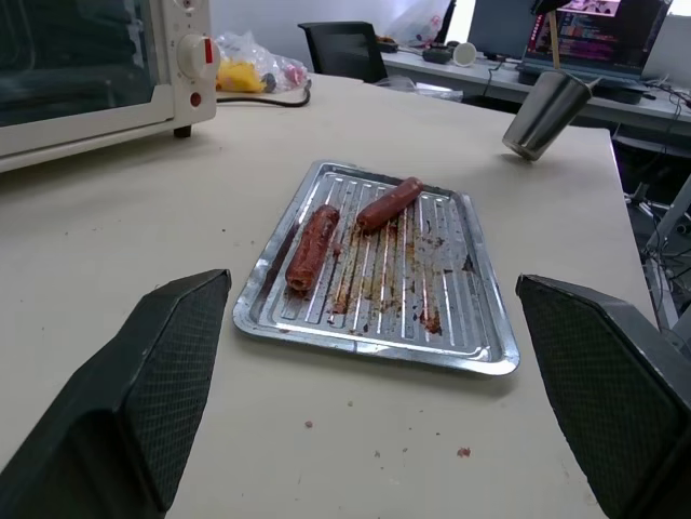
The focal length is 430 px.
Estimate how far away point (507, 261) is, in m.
0.295
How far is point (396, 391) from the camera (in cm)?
18.6
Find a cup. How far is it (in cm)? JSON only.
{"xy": [559, 94], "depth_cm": 46.9}
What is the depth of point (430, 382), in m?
0.193
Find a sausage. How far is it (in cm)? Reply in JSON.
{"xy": [303, 270], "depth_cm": 24.1}
